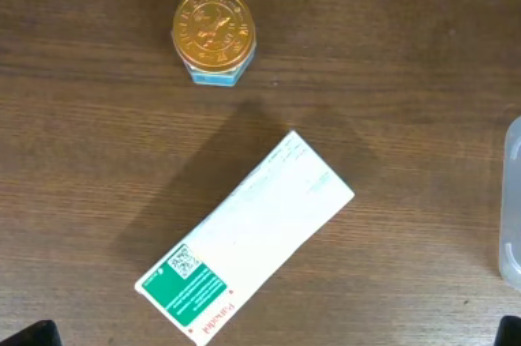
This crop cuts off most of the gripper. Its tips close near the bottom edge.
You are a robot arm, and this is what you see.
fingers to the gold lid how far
16.5 centimeters.
